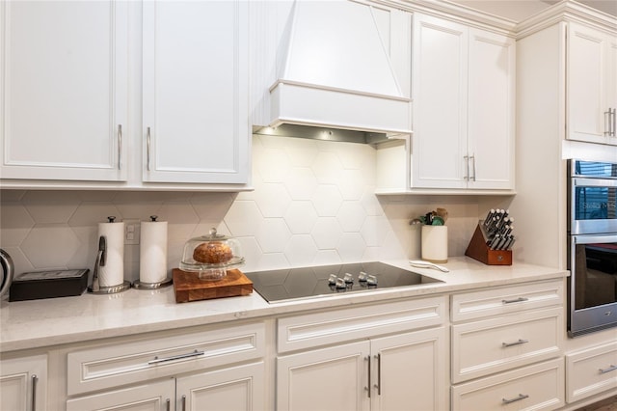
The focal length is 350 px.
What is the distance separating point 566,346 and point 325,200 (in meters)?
1.69

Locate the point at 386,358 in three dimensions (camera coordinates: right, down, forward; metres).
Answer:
(0.35, 0.70, 1.58)

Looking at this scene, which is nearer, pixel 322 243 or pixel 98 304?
pixel 98 304

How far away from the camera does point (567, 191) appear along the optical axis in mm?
2049

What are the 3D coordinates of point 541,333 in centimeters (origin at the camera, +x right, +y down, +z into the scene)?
(133, 73, 198)

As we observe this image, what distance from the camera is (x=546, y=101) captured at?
84.0 inches

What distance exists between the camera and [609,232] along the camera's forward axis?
2156mm

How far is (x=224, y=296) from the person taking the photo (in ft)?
4.82

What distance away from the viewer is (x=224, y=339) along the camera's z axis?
1308 millimetres

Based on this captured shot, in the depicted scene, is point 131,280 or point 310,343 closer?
point 310,343

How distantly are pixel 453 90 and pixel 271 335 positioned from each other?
175cm

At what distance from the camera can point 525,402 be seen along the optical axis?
195 centimetres

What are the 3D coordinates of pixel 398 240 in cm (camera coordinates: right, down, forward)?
(61, 24, 236)

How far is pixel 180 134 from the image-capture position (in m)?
1.49

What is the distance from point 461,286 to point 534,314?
1.96ft

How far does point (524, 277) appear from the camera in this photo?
6.22ft

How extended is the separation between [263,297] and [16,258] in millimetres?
1112

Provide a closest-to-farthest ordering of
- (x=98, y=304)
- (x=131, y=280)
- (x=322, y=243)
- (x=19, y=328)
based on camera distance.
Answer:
1. (x=19, y=328)
2. (x=98, y=304)
3. (x=131, y=280)
4. (x=322, y=243)

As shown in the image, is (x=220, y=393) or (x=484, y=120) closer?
(x=220, y=393)

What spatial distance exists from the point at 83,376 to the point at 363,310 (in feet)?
3.52

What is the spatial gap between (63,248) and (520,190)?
2.65 meters

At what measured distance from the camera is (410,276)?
1.87 m

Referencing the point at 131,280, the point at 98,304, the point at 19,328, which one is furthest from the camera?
the point at 131,280
